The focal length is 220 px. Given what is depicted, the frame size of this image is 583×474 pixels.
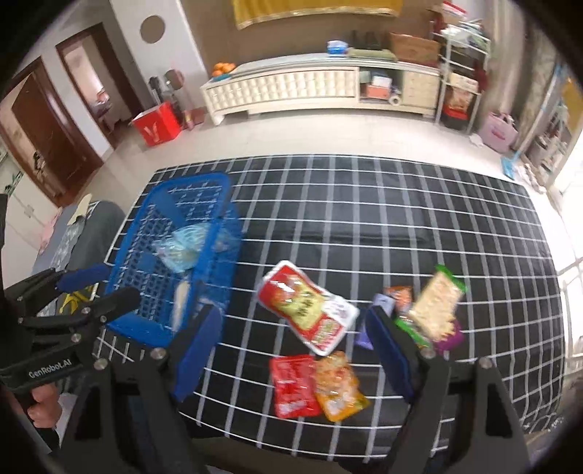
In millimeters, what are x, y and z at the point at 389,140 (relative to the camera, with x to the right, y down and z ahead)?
(585, -647, 1146)

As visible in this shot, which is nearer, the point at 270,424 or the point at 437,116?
the point at 270,424

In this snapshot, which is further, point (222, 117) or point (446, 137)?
point (222, 117)

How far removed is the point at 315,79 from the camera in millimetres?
1171

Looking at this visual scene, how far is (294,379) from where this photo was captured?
265 mm

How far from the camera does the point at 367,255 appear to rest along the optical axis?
345 mm

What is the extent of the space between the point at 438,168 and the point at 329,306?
16.10 inches

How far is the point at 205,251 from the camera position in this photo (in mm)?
243

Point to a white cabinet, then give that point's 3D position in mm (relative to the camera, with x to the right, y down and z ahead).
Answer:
[292,88], at (-2, -1094, 1251)

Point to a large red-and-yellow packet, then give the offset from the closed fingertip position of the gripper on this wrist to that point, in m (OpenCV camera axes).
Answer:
(310, 310), offset (0.024, 0.050, 0.170)

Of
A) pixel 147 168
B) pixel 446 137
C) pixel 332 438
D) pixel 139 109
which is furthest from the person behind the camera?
pixel 139 109

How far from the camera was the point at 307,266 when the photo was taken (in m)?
0.353

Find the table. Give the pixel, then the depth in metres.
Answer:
(401, 226), 0.360 metres

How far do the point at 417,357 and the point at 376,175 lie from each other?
1.401 feet

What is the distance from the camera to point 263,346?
0.300 metres

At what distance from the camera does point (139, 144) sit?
1875 millimetres

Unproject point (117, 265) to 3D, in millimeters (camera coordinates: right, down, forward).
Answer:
(-267, 28, 262)

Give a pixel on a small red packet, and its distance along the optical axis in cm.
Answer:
[292,387], 26.0 cm

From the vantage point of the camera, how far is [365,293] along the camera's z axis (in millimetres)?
314

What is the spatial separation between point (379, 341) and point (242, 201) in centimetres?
41.1

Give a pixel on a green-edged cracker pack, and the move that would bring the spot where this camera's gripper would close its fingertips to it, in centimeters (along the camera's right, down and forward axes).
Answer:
(437, 306), offset (20.4, 4.7, 12.9)

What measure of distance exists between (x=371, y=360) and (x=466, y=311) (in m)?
0.176
